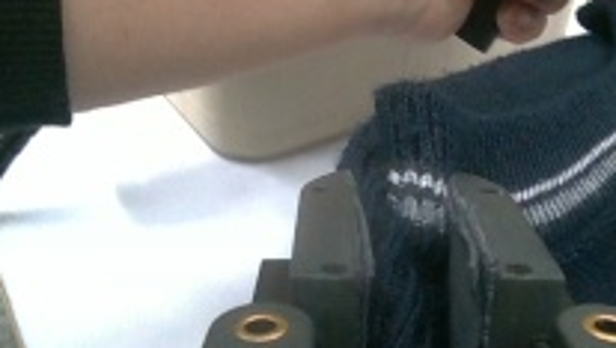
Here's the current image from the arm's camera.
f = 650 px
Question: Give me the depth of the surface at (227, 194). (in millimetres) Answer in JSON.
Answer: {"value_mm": 313}

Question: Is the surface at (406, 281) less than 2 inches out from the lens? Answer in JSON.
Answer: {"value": false}

